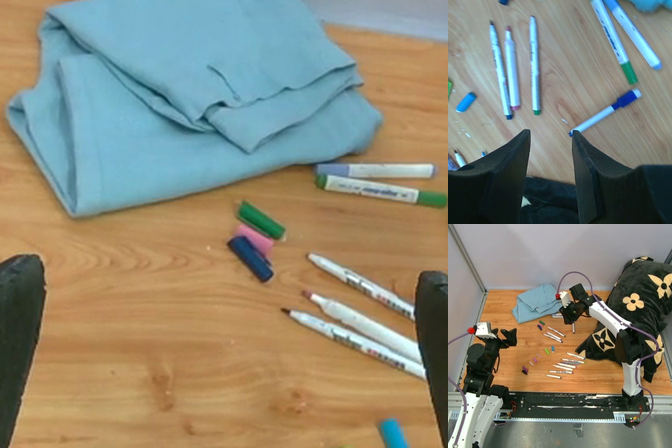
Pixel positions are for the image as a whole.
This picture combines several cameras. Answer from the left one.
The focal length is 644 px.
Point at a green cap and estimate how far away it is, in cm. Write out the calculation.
Pixel: (261, 219)
Opposite edges: (238, 207), (282, 235)
Size in the image = sqrt((282 - 238)^2 + (235 - 207)^2) = 52 px
Real size ≈ 4.1 cm
Depth = focal length * real size / size in the image = 644 * 4.1 / 52 = 50.8 cm
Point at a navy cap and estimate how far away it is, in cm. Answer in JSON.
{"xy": [250, 259], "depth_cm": 48.6}
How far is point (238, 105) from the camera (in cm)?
54.5
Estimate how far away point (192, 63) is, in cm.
56.4
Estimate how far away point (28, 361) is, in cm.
14.1
